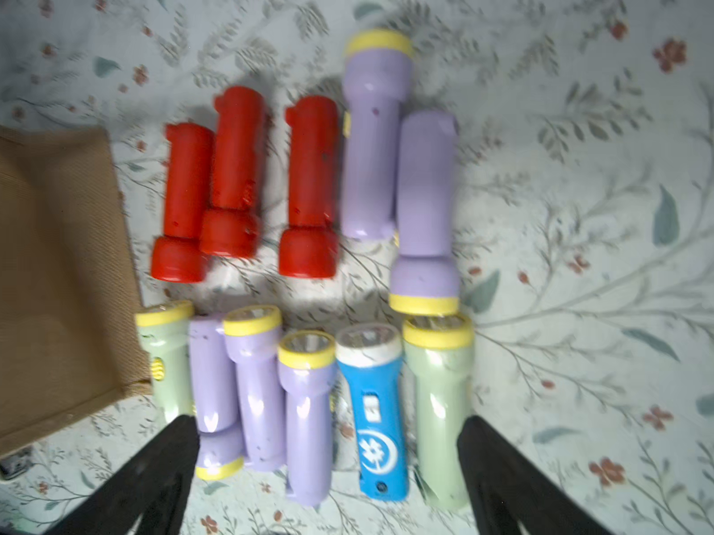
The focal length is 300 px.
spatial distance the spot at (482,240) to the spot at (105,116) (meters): 0.37
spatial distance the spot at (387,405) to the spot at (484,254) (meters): 0.12
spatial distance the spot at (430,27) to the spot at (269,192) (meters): 0.17
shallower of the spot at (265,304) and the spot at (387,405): spot at (387,405)
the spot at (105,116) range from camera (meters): 0.28
